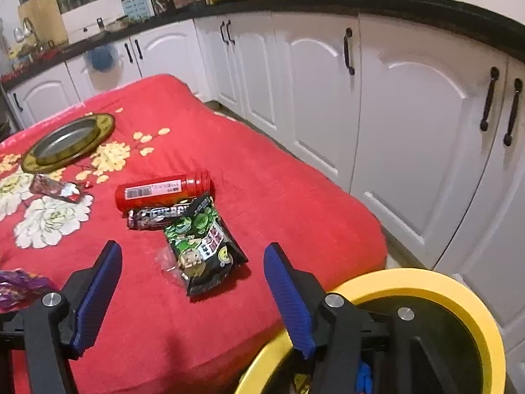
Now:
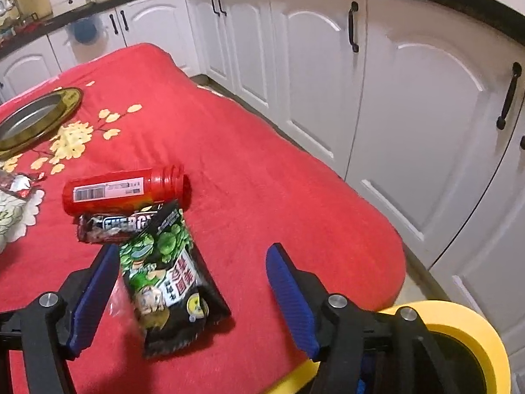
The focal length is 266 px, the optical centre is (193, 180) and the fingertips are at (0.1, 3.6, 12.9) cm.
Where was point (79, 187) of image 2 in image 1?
[130, 188]
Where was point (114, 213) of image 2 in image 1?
[158, 206]
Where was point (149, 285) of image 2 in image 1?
[190, 248]
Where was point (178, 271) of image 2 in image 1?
[210, 237]
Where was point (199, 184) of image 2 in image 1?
[220, 185]
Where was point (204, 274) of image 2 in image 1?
[229, 235]
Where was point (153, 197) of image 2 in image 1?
[188, 194]
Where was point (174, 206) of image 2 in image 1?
[205, 196]
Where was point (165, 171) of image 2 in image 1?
[197, 175]
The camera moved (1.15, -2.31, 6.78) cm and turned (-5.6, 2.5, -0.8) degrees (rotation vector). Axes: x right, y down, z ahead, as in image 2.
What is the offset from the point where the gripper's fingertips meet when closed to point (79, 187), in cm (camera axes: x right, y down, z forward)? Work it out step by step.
In image 1: (130, 188)
Lens distortion: too large to triangulate
Estimated depth ~ 18.6 cm
Right of the camera ~ -8.5 cm
Down from the camera ~ 0.6 cm
From the fingertips = (right, down, depth) - fingertips = (-8.5, 0.6, 18.6) - (0.1, 3.6, 12.9) = (-8.6, -3.0, 5.7) cm
Would closing now pinch that exact spot? no
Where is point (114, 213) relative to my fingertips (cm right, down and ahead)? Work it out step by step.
In image 1: (158, 206)
Lens distortion: small
Corrected for the turn = (158, 206) rotated by (5.6, -2.5, 0.8) degrees = (146, 179)
Disparity in y = 179 - 213 = -34 px
Pixels from centre = 179 - 180 = -1 px
Depth = (focal length * move down - pixels from centre * move ahead) / disparity = (266 * (-2.31) - (-1) * 6.78) / (-34) = (-614.46 - (-6.78)) / (-34) = -607.68 / (-34) = 17.9 cm
Right of the camera ~ -5.5 cm
Down from the camera ~ 2.3 cm
From the fingertips = (right, down, depth) - fingertips = (-5.5, 2.3, 17.9) - (0.1, 3.6, 12.9) = (-5.6, -1.3, 5.0) cm
Would closing now pinch that exact spot? no
